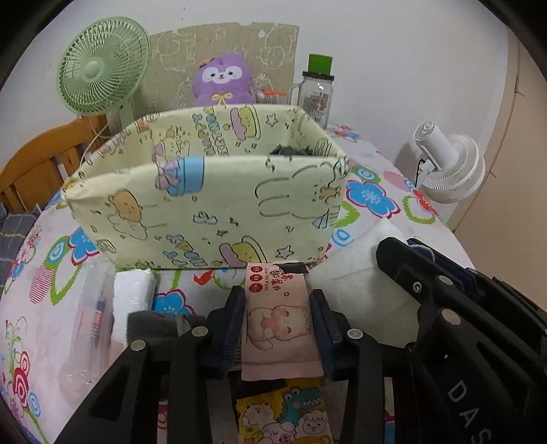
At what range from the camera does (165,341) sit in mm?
72

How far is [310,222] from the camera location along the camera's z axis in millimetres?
138

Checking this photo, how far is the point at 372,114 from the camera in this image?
0.544 metres

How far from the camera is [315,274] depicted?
0.135m

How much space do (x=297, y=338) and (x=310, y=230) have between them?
0.072 m

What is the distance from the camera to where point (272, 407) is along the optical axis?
8.6 cm

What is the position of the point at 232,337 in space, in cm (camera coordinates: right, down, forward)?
(-1.8, 4.2, 8.2)

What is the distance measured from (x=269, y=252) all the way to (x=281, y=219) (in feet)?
0.109

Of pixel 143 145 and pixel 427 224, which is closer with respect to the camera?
pixel 143 145

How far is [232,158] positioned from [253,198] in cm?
2.5

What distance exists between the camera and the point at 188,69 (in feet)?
1.247

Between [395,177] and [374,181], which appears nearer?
[374,181]

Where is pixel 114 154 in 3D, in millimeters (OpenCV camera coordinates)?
(-150, -79, 141)

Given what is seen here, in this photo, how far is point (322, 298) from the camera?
0.351 feet

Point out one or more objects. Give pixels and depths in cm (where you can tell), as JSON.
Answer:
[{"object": "wooden chair", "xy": [44, 161]}, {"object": "grey cloth", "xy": [154, 324], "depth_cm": 9.8}, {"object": "pale yellow fabric box", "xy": [204, 205], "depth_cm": 11.4}, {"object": "green fan", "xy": [102, 68]}, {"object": "purple plush toy", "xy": [222, 80], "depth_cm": 35.0}, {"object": "clear plastic pouch", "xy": [89, 321]}]

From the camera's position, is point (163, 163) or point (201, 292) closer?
point (163, 163)

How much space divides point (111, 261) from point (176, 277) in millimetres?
63

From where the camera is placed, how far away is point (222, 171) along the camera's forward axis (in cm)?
10.0
